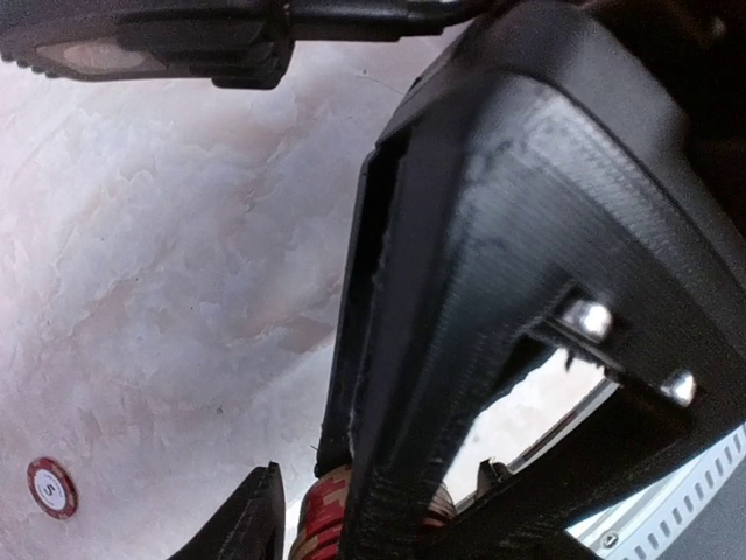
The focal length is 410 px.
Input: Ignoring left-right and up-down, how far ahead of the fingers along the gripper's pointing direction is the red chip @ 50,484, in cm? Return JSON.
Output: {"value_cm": 3.7}
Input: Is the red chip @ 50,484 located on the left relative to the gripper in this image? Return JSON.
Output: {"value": true}
